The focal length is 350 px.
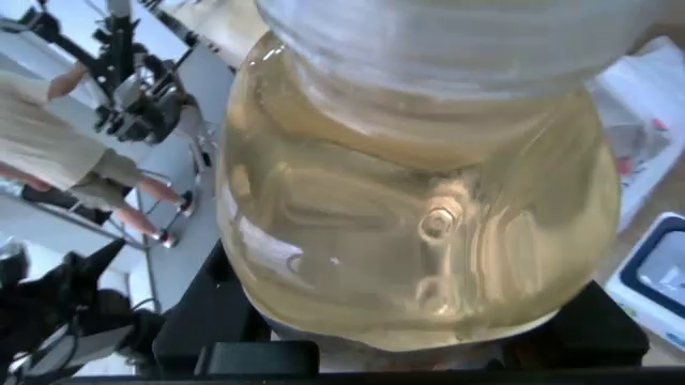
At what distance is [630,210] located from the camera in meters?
0.37

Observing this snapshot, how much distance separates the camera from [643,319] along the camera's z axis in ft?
1.12
